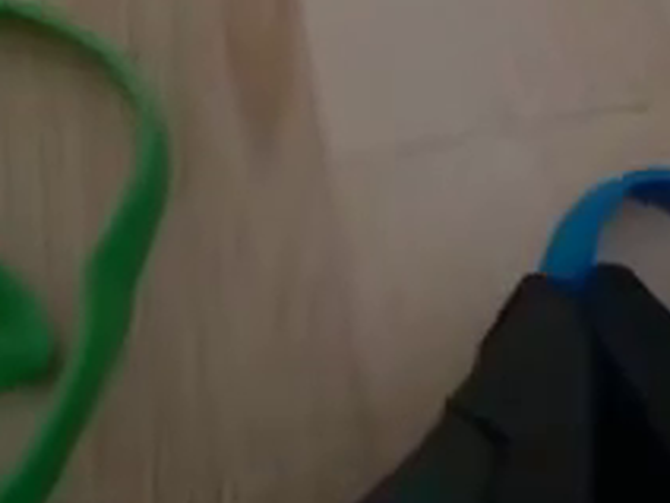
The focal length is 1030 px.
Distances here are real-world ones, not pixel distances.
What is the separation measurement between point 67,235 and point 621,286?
52 mm

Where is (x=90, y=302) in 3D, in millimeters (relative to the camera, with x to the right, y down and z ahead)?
(-21, 4, 97)

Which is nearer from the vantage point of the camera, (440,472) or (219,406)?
(440,472)

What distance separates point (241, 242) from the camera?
9.5 cm

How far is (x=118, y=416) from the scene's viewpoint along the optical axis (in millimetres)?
96

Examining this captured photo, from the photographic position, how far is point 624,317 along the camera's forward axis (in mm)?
90

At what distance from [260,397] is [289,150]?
0.072 feet

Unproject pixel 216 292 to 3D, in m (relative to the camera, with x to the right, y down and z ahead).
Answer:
(-0.010, 0.003, 0.095)

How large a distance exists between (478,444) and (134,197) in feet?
0.142

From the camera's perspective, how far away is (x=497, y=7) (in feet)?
0.307

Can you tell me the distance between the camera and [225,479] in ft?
0.306

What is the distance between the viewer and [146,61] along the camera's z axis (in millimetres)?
100

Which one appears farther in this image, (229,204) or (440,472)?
(229,204)

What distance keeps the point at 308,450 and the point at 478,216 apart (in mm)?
25

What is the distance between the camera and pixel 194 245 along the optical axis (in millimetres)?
96

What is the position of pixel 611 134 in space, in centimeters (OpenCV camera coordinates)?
(2.5, -1.1, 9.0)

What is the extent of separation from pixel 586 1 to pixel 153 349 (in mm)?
51

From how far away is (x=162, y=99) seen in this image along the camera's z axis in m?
0.099

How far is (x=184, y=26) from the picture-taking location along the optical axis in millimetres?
99
